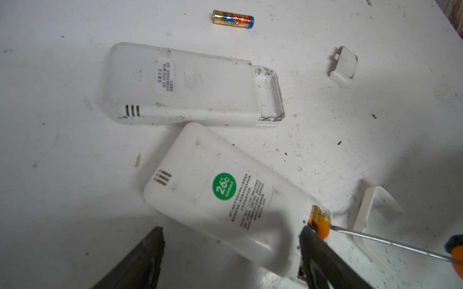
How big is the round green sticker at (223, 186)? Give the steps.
Real size ≈ 1.5 cm
Endpoints: (212, 186), (236, 186)
Size in pixels = 236 − 212 = 24 px
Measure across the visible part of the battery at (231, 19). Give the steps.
Real size ≈ 4.2 cm
Endpoints: (212, 16), (253, 23)
Size in pixels = √((253 − 212)² + (23 − 16)²) = 42 px
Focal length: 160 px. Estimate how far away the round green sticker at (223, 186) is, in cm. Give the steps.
Distance from the camera = focal length × real size / size in pixels = 160 × 1.5 / 24 = 10.0 cm
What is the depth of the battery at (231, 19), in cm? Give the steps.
Distance from the camera = focal length × real size / size in pixels = 160 × 4.2 / 42 = 16.0 cm
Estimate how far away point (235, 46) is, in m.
0.160
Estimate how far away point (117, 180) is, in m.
0.100
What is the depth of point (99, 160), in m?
0.100
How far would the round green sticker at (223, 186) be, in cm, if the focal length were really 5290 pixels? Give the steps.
Distance from the camera = focal length × real size / size in pixels = 5290 × 1.5 / 24 = 330.6 cm
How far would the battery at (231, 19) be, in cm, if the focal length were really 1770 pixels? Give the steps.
Distance from the camera = focal length × real size / size in pixels = 1770 × 4.2 / 42 = 177.0 cm
